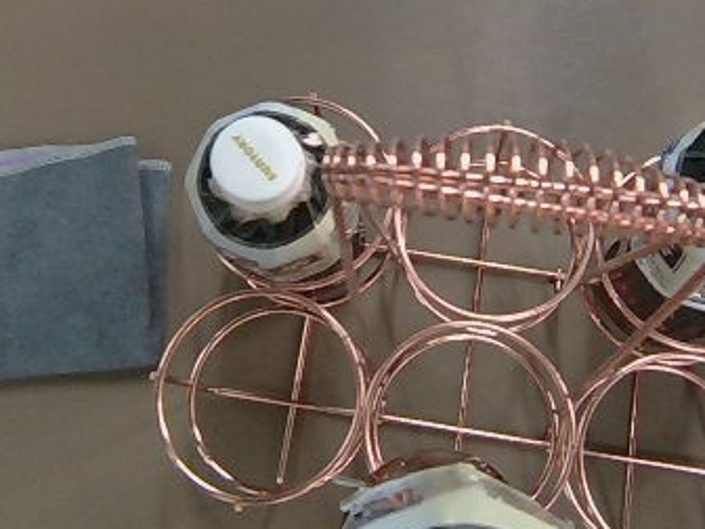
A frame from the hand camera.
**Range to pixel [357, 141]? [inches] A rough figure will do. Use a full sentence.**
Pixel [357, 141] is at a depth of 21 in.

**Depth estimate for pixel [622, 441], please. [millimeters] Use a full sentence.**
Pixel [622, 441] has a depth from the camera of 502 mm.

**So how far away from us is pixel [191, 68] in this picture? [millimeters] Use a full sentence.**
Measured from the camera, pixel [191, 68] is 553 mm away.

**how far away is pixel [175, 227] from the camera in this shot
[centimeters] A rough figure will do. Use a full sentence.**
The camera is separated from pixel [175, 227] by 54 cm.

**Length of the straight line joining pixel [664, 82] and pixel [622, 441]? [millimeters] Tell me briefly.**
Straight-line distance, pixel [664, 82] to pixel [622, 441]: 197 mm.

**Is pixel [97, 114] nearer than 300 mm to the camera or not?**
No.

